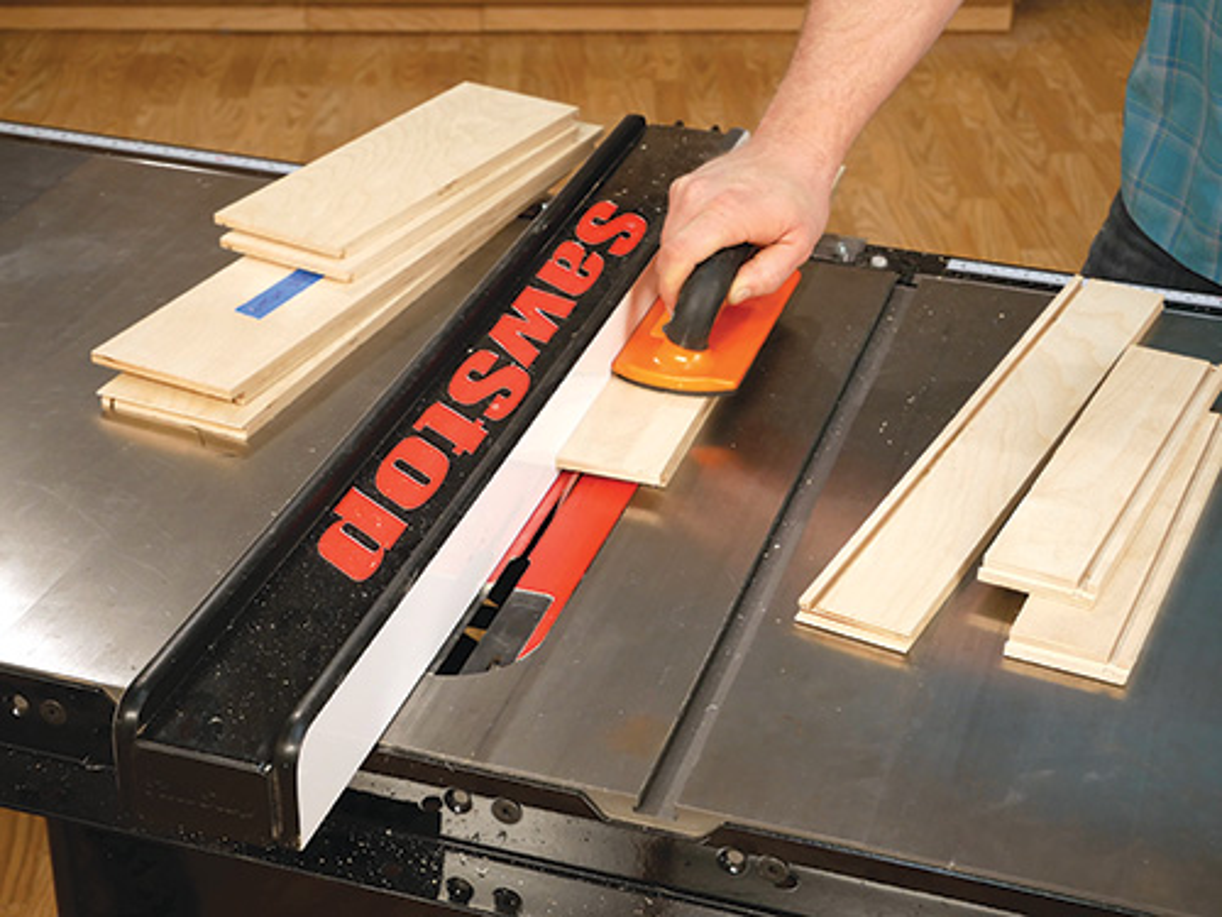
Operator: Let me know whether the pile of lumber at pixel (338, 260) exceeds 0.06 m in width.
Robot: yep
